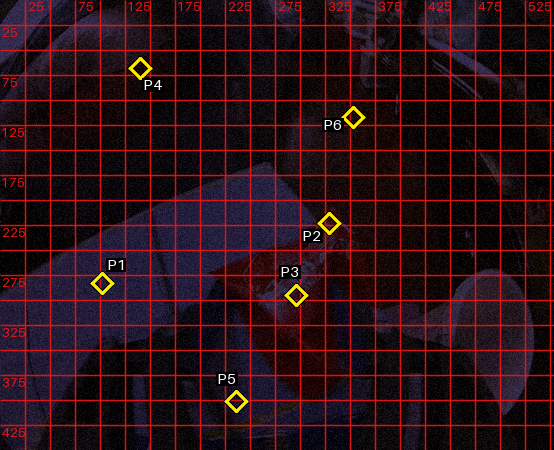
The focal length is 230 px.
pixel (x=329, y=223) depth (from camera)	0.124 m.
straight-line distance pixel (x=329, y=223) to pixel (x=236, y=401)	0.113 m.
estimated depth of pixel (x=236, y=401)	0.096 m.
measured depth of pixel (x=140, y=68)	0.143 m.
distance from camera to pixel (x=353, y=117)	1.222 m.
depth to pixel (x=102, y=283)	0.131 m.
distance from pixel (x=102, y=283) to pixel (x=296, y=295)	0.142 m.
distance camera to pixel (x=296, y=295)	0.103 m.
